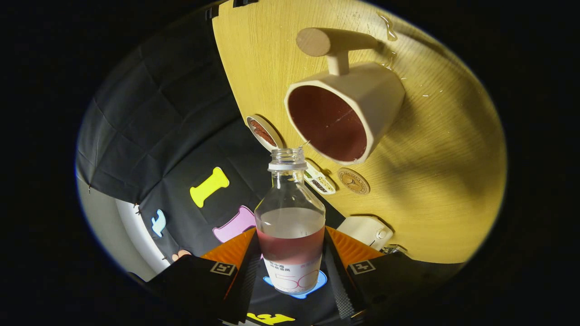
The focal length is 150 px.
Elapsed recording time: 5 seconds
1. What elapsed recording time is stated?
The stated elapsed recording time is 5 seconds.
2. checking depth order, the surface at column 190, row 83 or the surface at column 224, row 137 nearer the camera?
surface at column 190, row 83
3. Where along the depth axis is the surface at column 375, row 240, counting from the camera? (Unit: m)
0.328
4. Is the surface at column 220, row 117 set back farther from the camera than the round coaster at column 352, row 180?
Yes
5. In terms of depth, which comes first from the camera: the uncapped bottle at column 290, row 226 or the surface at column 420, row 144?
uncapped bottle at column 290, row 226
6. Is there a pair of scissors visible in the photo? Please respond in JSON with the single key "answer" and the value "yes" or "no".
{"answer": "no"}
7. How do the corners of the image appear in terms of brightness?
The corners of the image are black, lying outside the rounded field of view.
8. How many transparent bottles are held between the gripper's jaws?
There is one transparent bottle held between the jaws.
